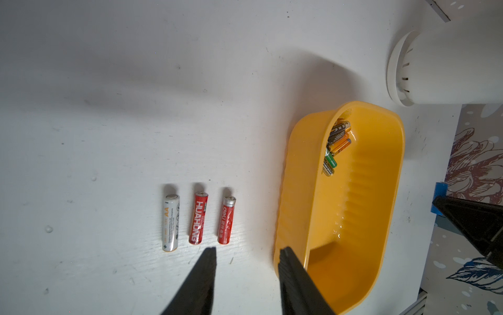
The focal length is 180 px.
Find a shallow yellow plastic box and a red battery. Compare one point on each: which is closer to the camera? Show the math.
Shallow yellow plastic box: at (336, 211), depth ≈ 28.6 cm
Red battery: at (200, 196), depth ≈ 17.2 cm
Depths: 17.2 < 28.6
Answer: red battery
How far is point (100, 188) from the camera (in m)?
0.144
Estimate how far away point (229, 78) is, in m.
0.180
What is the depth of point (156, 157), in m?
0.159
